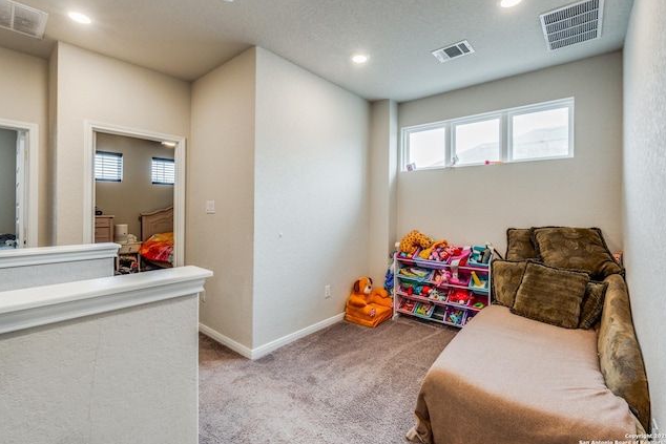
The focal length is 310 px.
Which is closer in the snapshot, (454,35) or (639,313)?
(639,313)

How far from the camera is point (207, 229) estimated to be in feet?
10.3

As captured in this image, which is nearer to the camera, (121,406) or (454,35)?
(121,406)

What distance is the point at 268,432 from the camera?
176 centimetres

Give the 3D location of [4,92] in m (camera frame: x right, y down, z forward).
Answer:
(-2.85, -1.12, 2.66)

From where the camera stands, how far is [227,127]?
9.55 feet

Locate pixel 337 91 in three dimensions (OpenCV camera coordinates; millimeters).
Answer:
(54, -1478, 3481)

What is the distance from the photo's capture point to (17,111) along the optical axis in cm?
272

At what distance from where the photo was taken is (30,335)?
866 mm

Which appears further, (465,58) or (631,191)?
(465,58)

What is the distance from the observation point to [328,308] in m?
3.42

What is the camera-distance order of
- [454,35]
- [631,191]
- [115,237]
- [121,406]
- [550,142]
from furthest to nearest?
[115,237]
[550,142]
[454,35]
[631,191]
[121,406]

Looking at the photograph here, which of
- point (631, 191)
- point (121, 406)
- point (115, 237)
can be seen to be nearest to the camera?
point (121, 406)

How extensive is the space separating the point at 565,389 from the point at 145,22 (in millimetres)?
3542

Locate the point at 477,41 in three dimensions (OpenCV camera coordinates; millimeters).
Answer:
(1192, -1489, 2528)

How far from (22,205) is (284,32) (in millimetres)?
2809

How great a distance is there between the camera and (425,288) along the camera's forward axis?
3.49 metres

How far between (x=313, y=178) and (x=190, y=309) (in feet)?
7.12

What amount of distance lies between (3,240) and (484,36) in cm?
586

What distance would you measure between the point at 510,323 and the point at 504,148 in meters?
1.94

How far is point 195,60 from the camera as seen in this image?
2.90 metres

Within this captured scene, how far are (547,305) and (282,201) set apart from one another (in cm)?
235

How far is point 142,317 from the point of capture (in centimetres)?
107
